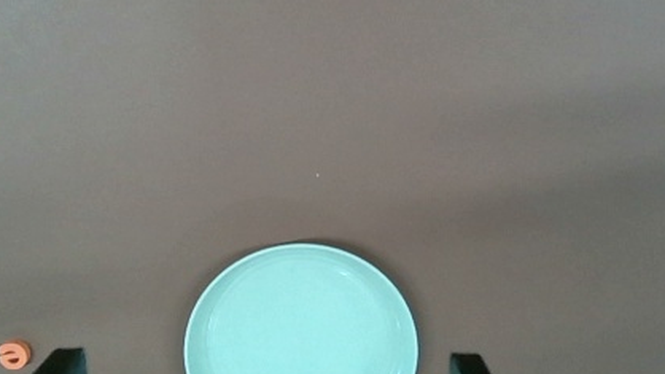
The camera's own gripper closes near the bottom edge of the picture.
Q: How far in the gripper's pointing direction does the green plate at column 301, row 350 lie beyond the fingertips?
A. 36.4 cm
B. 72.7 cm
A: A. 36.4 cm
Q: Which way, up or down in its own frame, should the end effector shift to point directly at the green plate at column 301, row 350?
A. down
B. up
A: A. down
